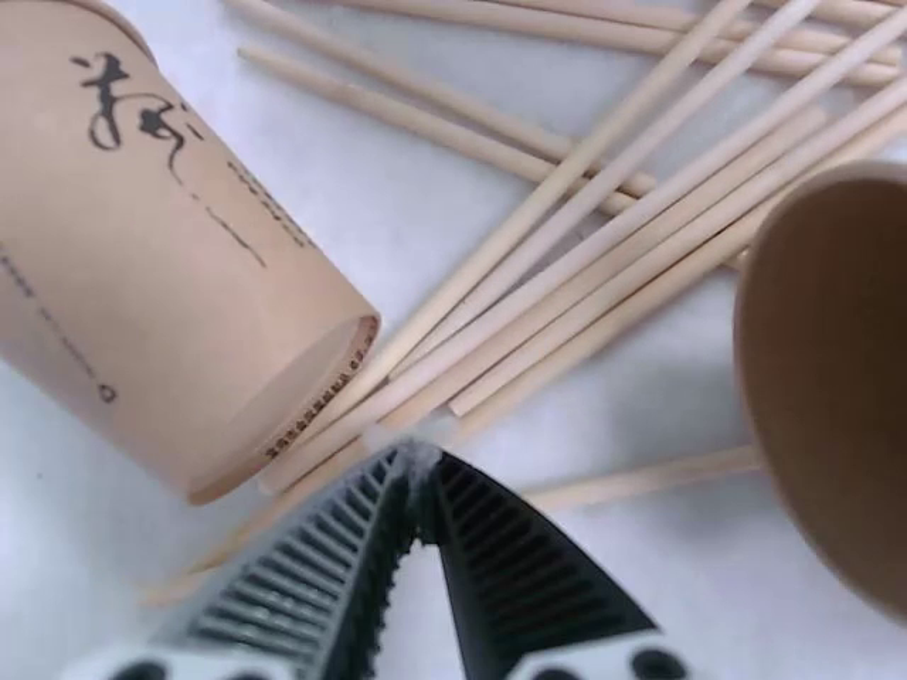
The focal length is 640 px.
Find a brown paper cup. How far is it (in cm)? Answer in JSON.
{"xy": [819, 332], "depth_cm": 12.2}
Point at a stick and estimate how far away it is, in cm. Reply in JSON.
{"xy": [785, 63], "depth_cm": 15.6}
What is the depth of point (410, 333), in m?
0.151
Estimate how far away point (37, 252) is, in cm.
10.3
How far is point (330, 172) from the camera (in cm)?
16.8
